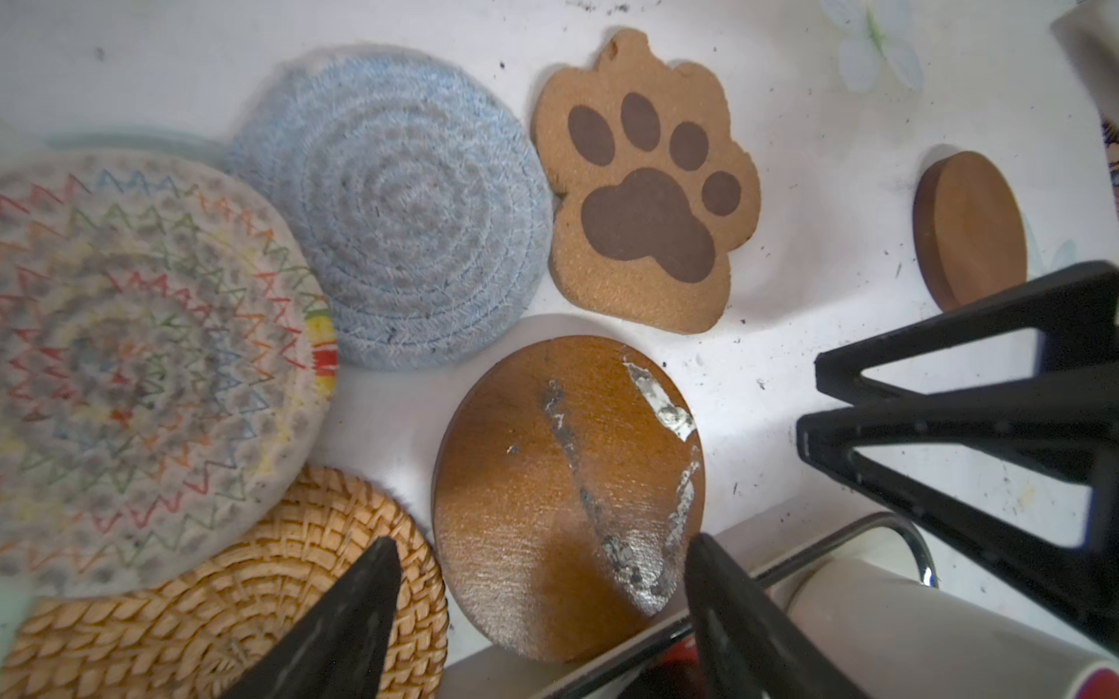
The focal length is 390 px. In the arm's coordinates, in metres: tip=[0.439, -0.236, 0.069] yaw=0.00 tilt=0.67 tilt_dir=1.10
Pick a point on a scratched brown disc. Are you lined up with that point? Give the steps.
Scratched brown disc: at (569, 484)
Going straight down, the gripper lands at: (498, 511)
Offset right in the picture ≈ 0.026 m
Offset up in the picture ≈ 0.006 m
Picture right, in the arm's axes = (cos(yaw), sin(yaw)) = (cos(0.00), sin(0.00)) = (1.000, 0.000)
Picture up, in the arm's axes = (-sin(yaw), cos(yaw)) = (0.000, 1.000)
Move = offset right × picture right + offset up × picture up = 0.026 × (1.000, 0.000) + 0.006 × (0.000, 1.000) = (0.026, 0.006) m
New position = tip + move = (0.439, -0.236) + (0.026, 0.006) = (0.465, -0.230) m
Length of the move = √(0.026² + 0.006²) = 0.027 m
Lined up (within 0.02 m)? 0.027 ≥ 0.02, so no
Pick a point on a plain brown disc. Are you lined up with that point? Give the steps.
Plain brown disc: at (969, 230)
Going straight down, the gripper lands at: (498, 511)
Offset right in the picture ≈ 0.305 m
Offset up in the picture ≈ 0.132 m
Picture right, in the arm's axes = (cos(yaw), sin(yaw)) = (cos(0.00), sin(0.00)) = (1.000, 0.000)
Picture up, in the arm's axes = (-sin(yaw), cos(yaw)) = (0.000, 1.000)
Move = offset right × picture right + offset up × picture up = 0.305 × (1.000, 0.000) + 0.132 × (0.000, 1.000) = (0.305, 0.132) m
New position = tip + move = (0.439, -0.236) + (0.305, 0.132) = (0.744, -0.104) m
Length of the move = √(0.305² + 0.132²) = 0.332 m
Lined up (within 0.02 m)? 0.332 ≥ 0.02, so no
